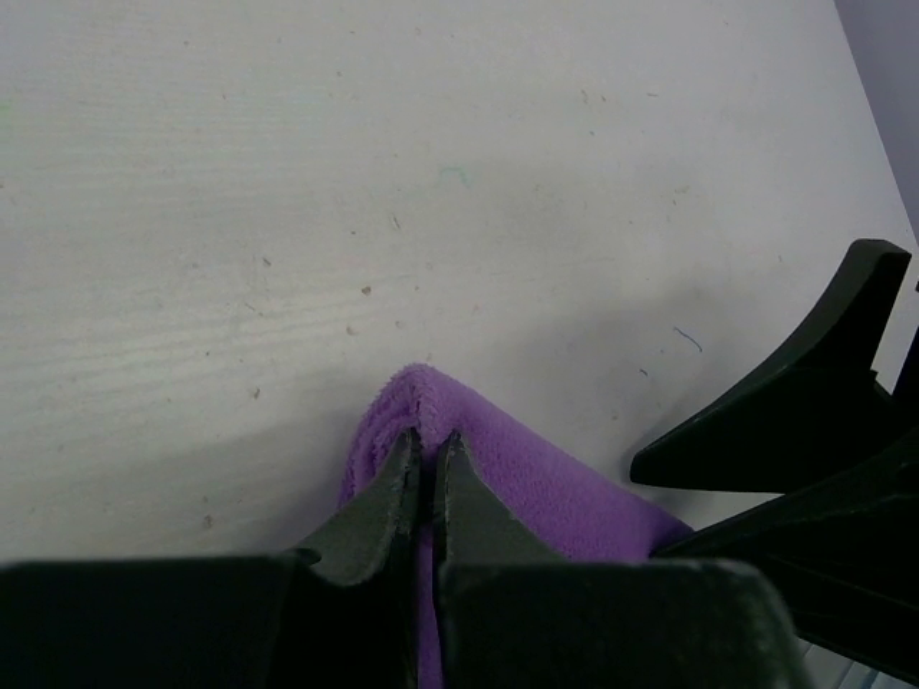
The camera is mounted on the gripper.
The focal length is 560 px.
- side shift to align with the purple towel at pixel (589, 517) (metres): 0.04 right
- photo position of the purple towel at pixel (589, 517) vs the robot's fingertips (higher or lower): lower
